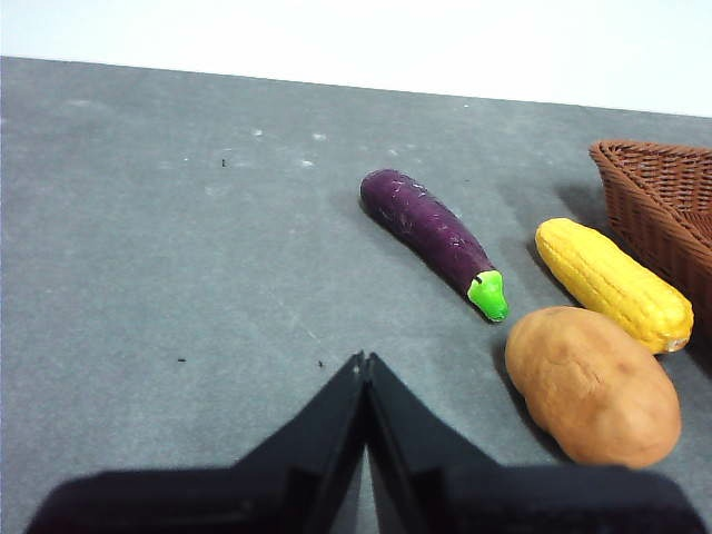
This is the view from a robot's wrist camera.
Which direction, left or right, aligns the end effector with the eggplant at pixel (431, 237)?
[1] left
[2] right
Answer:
[2]
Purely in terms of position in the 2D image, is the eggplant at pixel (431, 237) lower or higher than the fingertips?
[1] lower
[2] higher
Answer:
[2]
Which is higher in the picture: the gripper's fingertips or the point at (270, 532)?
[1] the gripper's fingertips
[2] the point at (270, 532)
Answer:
[1]
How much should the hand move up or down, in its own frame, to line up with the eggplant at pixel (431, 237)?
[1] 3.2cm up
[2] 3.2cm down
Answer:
[2]
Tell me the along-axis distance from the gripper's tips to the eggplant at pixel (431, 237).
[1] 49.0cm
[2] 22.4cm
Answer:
[2]
